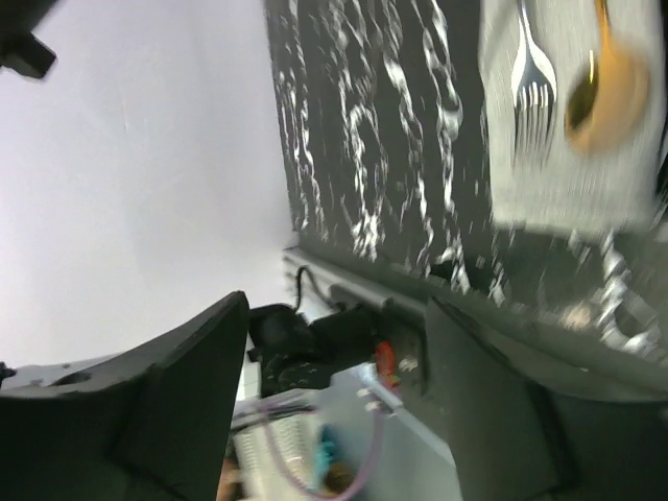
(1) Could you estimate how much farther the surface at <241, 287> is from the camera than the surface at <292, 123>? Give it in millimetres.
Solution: 146
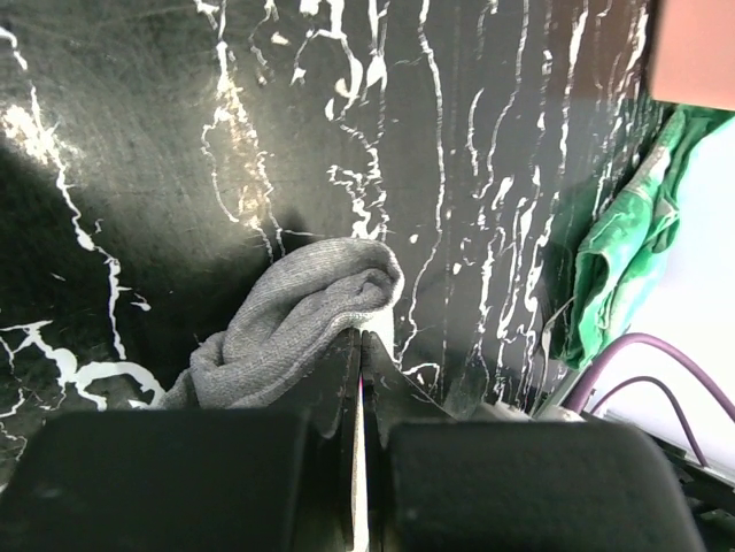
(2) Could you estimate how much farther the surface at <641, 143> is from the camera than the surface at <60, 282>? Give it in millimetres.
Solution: 340
